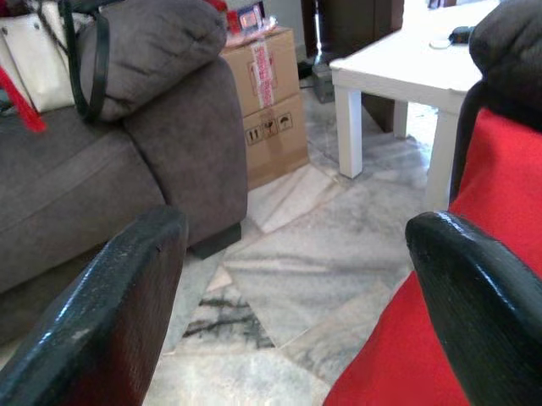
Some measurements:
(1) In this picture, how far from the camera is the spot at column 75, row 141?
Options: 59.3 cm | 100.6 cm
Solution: 59.3 cm
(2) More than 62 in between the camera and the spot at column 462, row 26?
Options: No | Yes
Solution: No
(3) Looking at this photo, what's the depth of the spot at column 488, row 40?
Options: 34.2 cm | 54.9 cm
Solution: 34.2 cm
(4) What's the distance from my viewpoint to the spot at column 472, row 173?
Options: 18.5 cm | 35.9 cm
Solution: 35.9 cm
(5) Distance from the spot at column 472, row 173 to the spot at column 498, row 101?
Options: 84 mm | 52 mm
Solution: 84 mm
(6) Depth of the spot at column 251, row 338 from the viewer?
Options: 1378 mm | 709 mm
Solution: 709 mm
